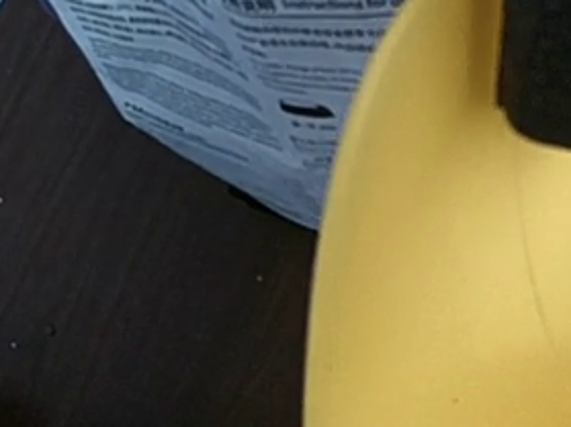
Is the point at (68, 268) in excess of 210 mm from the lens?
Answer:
Yep
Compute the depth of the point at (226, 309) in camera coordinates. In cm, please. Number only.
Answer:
43.4
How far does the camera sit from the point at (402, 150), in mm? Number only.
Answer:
80
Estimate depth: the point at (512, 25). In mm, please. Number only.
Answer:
62
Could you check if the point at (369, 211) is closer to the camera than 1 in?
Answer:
Nope
